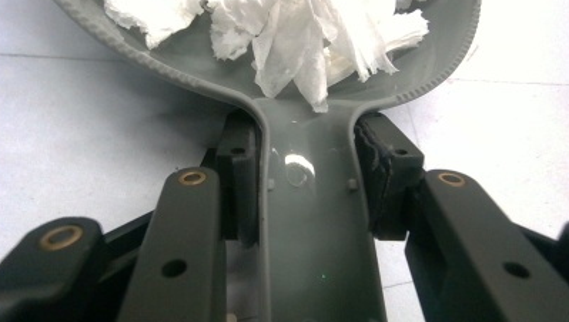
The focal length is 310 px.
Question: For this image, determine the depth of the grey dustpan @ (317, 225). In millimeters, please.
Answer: Somewhere near 81 millimeters.

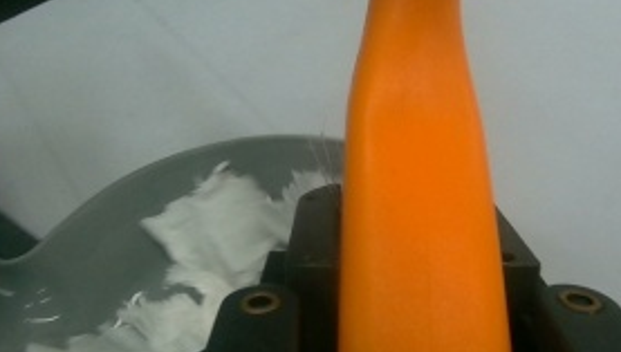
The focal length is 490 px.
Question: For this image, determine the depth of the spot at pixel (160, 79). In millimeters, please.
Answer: Somewhere near 282 millimeters.

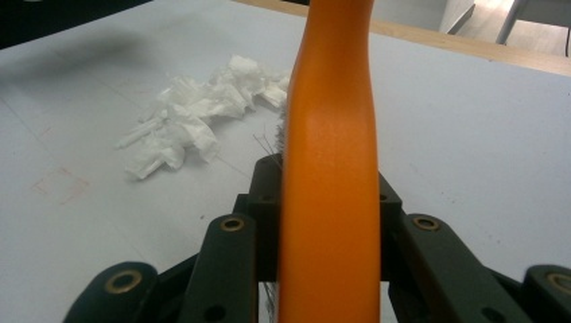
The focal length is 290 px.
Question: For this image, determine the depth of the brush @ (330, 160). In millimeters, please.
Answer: Somewhere near 73 millimeters.

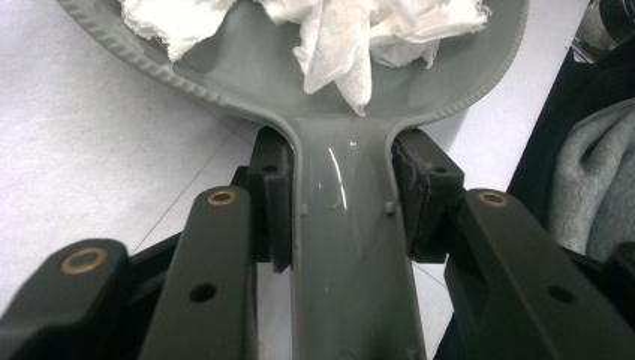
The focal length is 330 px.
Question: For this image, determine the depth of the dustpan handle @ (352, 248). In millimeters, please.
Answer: Somewhere near 81 millimeters.

